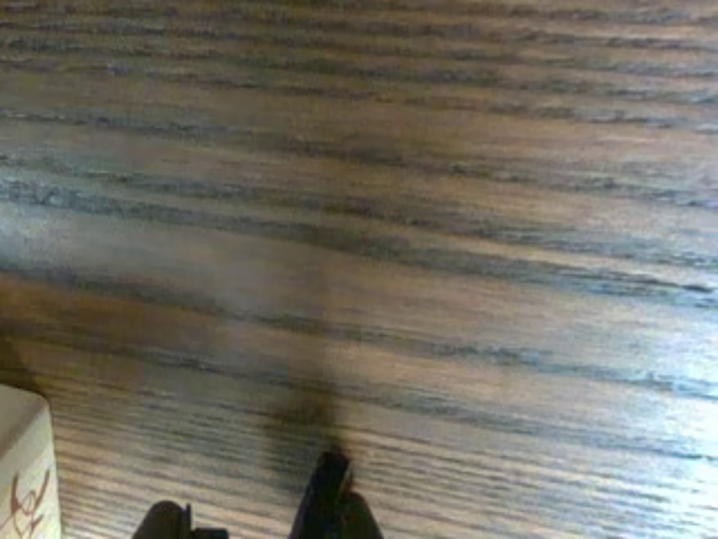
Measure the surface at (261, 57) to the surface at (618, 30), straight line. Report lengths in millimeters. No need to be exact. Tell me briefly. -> About 35 mm apart.
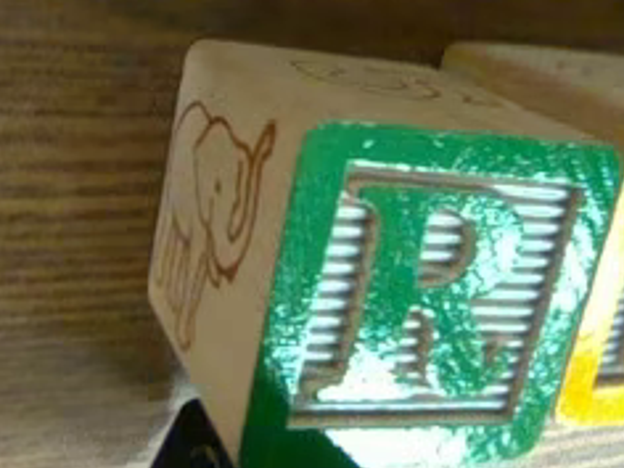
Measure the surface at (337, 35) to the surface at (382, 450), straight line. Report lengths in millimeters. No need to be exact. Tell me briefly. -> About 44 mm apart.
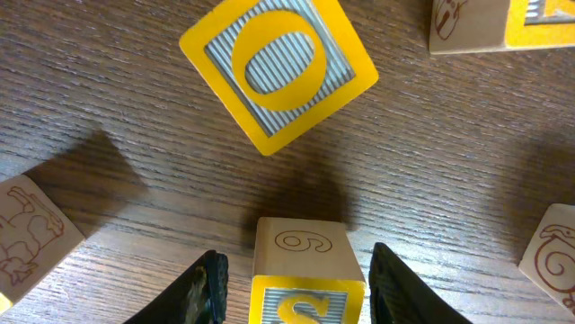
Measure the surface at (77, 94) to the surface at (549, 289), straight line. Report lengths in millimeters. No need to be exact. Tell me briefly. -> About 170 mm apart.
